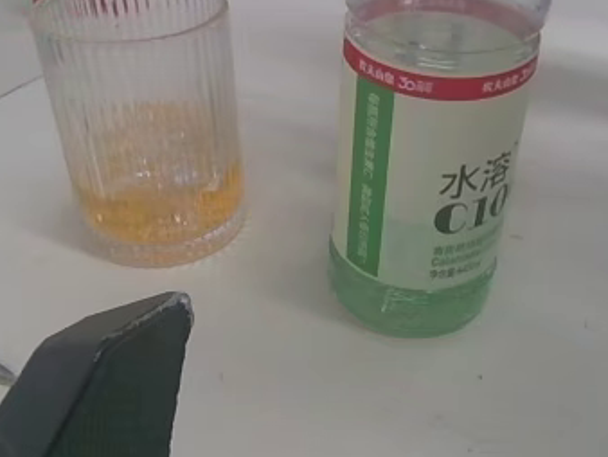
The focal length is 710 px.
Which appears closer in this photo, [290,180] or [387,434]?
[387,434]

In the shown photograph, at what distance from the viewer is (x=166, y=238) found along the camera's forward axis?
0.284 m

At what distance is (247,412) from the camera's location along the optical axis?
0.227 meters

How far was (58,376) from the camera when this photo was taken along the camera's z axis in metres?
0.072

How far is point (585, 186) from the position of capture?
32.0cm

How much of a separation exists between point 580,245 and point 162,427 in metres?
0.237

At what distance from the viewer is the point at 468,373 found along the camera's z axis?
9.22 inches

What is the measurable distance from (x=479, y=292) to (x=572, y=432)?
55 mm

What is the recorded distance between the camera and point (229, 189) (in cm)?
29.3

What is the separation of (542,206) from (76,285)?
198mm

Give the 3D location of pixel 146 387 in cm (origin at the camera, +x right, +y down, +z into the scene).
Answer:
(-1.8, 1.9, 8.4)

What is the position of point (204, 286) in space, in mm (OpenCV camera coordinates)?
(-38, 23, 278)

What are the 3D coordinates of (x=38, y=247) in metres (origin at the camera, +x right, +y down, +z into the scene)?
(-0.108, 0.008, 0.301)

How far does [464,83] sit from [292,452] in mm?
119

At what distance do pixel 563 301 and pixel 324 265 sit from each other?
0.093 metres

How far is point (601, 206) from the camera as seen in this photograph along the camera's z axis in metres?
0.308

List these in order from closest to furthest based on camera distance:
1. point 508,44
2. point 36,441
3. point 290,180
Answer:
point 36,441, point 508,44, point 290,180

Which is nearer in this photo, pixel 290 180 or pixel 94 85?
pixel 94 85

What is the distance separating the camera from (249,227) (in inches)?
12.13

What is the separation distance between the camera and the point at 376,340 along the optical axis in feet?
0.815

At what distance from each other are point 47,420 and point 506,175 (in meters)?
0.174

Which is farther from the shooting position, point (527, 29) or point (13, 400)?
point (527, 29)

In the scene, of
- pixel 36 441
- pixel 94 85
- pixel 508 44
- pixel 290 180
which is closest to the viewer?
pixel 36 441
